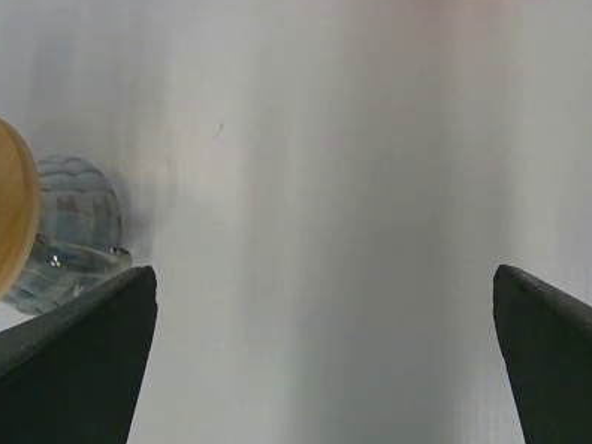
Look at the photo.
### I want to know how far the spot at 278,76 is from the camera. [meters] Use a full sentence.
The spot at 278,76 lies at roughly 0.377 meters from the camera.

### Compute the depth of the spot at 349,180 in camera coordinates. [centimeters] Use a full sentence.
Relative to the camera, the spot at 349,180 sits at a depth of 35.0 centimeters.

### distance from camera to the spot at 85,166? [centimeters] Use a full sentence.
Measured from the camera, the spot at 85,166 is 41.0 centimeters away.

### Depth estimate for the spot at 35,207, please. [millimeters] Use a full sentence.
Looking through the camera, the spot at 35,207 is about 307 millimeters away.

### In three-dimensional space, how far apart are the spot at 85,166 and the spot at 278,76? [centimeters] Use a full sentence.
The distance of the spot at 85,166 from the spot at 278,76 is about 14.9 centimeters.

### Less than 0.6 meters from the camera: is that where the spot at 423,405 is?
yes

